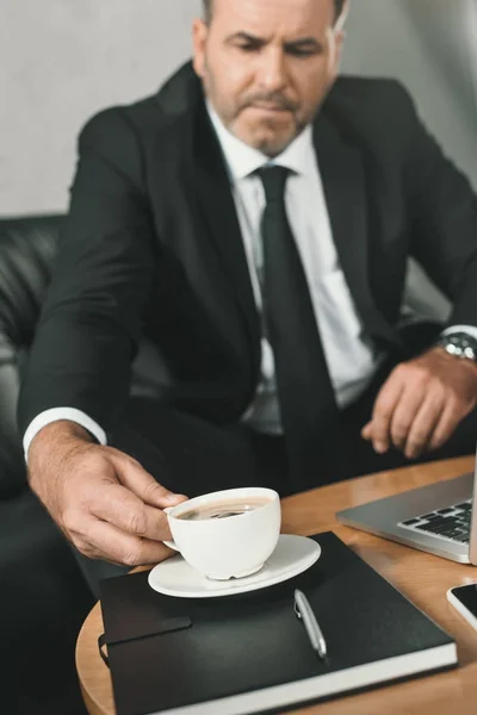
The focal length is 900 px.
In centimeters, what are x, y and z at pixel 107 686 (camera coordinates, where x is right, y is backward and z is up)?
(-9, -62, -23)

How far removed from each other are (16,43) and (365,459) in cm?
101

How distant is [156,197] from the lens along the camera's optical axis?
1.42 m

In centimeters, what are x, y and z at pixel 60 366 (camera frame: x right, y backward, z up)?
(-22, -112, -1)

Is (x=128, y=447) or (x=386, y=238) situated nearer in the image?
(x=128, y=447)

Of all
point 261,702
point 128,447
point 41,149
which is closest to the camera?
point 261,702

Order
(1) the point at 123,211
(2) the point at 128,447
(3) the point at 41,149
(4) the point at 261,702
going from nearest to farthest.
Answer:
(4) the point at 261,702 → (2) the point at 128,447 → (1) the point at 123,211 → (3) the point at 41,149

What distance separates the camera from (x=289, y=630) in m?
0.61

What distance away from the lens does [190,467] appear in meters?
1.27

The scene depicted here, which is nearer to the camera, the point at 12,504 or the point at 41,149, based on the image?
the point at 12,504

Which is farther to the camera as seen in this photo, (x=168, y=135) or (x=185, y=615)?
(x=168, y=135)

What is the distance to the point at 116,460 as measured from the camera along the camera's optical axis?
839 millimetres

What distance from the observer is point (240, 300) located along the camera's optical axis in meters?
1.45

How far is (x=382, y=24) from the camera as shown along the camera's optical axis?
200 centimetres

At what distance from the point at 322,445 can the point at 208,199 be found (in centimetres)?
44

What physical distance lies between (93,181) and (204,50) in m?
0.31

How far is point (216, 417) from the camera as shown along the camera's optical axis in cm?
152

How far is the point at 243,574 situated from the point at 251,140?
94 cm

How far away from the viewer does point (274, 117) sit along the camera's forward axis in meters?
1.47

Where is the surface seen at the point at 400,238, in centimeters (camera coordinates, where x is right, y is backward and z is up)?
(29, -160, 21)

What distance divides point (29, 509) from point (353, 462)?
536 mm

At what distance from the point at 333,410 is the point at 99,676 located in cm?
87

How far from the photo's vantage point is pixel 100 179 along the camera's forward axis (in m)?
1.42
